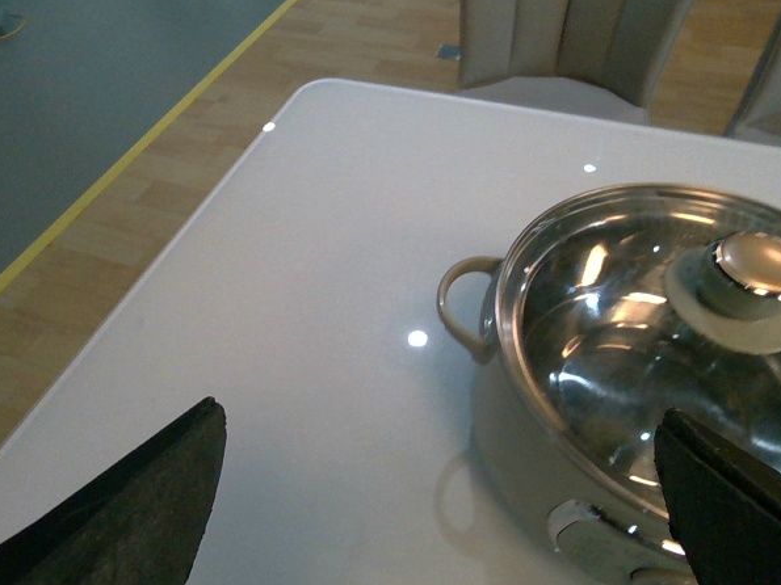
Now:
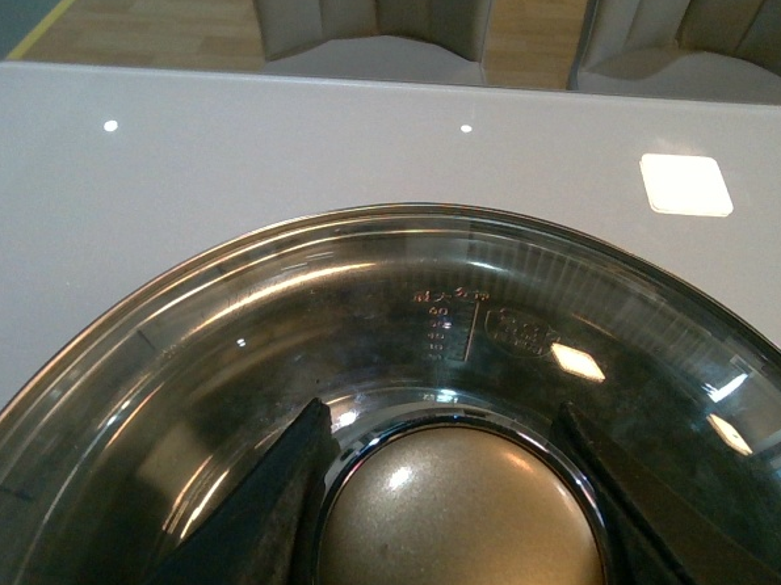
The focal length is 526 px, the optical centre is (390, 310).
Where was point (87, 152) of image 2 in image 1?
[395, 143]
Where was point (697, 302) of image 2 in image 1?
out of view
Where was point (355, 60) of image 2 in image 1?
[534, 96]
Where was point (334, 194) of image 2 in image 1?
[567, 191]
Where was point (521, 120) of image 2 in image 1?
[705, 157]
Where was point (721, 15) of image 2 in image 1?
out of view
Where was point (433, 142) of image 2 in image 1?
[638, 165]
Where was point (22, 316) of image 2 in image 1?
[373, 236]
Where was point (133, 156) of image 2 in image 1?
[426, 149]
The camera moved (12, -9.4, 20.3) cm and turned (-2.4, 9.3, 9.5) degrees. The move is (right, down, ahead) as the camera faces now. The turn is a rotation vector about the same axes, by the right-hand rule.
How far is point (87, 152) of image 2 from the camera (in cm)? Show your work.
Match in image 1: (395, 143)
Lens distortion: small
With the camera's turn undone = (395, 143) rotated by (2.4, -9.3, -9.5) degrees = (278, 124)
Shift in x = 278 − 87 = 191 px
Pixels from centre = 278 − 390 = -112 px
Depth = (focal length × move right − pixels from centre × move ahead) ÷ shift = (526 × 12 − (-112) × 20.3) ÷ 191 = (6312 − (-2273.6)) ÷ 191 = 8585.6 ÷ 191 = 45.0 cm
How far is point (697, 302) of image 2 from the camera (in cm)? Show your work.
Match in image 1: out of view, so can't triangulate
Estimated depth ≈ 16.3 cm
